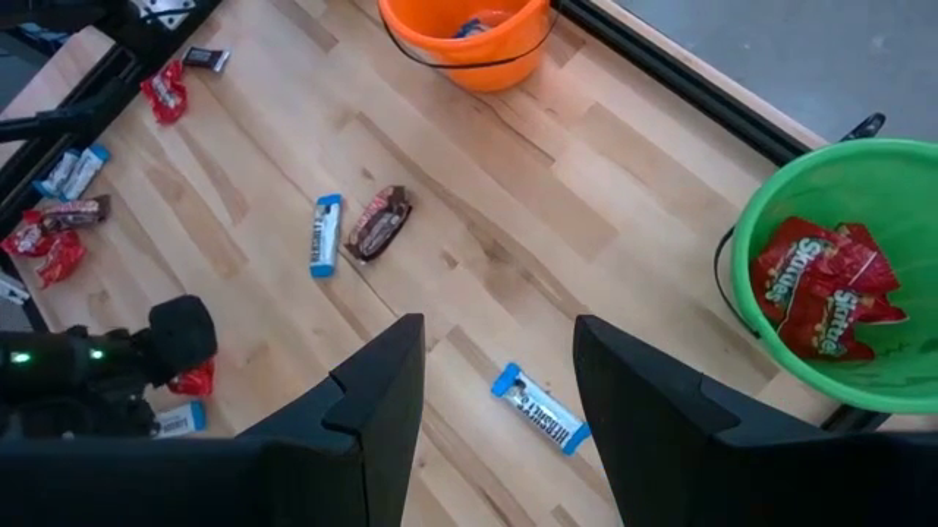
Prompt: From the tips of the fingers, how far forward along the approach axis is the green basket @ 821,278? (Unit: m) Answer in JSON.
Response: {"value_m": 0.241}

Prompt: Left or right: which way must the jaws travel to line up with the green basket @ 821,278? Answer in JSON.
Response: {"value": "right"}

